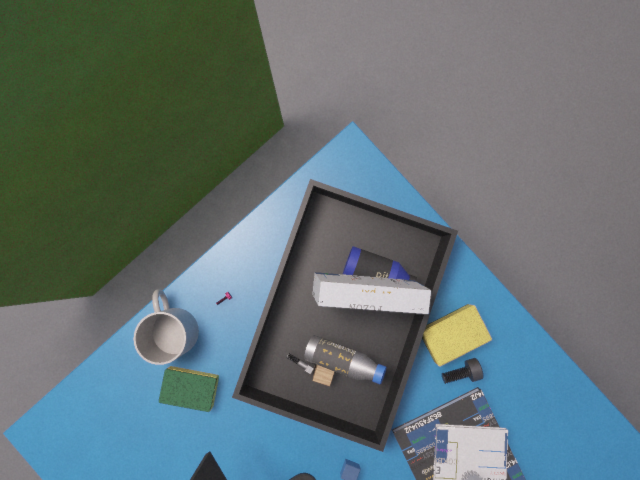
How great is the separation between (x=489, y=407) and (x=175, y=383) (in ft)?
1.78

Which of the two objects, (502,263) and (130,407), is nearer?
(130,407)

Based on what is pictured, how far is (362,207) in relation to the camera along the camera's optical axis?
0.92 meters

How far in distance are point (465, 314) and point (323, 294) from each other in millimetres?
276

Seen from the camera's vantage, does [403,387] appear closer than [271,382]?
Yes

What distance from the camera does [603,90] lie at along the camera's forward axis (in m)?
1.77

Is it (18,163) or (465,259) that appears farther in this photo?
(465,259)

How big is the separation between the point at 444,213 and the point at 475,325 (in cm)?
89.9

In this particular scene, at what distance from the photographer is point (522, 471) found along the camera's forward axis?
2.995ft

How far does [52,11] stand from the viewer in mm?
614

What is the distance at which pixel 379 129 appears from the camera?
69.28 inches

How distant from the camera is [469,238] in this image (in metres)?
1.74

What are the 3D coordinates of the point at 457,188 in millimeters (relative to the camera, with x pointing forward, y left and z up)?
(1749, -462, 173)

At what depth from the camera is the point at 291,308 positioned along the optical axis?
36.41 inches

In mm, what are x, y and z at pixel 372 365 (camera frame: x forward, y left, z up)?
(848, -85, -204)

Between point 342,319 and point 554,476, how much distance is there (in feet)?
1.51

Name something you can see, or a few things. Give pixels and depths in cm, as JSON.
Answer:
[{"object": "cube", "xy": [323, 375], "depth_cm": 88.8}, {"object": "box", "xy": [370, 293], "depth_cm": 77.6}]

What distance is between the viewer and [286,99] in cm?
176.5
